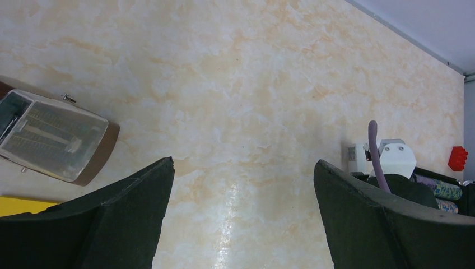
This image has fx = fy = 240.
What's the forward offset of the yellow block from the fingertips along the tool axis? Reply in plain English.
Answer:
The yellow block is 3.5 cm ahead.
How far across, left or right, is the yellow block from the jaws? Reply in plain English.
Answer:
26.5 cm to the left to line up with the yellow block.
